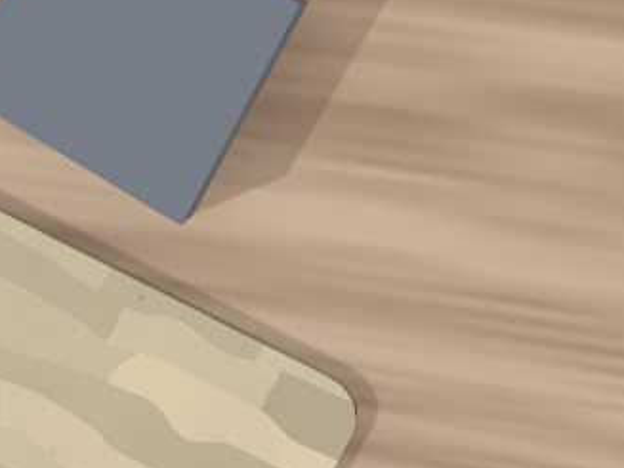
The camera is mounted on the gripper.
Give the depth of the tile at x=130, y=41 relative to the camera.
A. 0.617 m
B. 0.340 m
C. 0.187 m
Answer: C
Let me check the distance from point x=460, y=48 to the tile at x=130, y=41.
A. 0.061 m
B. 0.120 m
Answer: A
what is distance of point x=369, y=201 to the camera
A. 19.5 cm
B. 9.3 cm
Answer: A
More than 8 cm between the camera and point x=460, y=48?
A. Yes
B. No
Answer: A
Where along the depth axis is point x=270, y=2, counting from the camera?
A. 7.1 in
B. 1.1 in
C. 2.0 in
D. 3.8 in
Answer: A
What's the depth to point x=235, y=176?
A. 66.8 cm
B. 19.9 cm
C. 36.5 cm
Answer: B
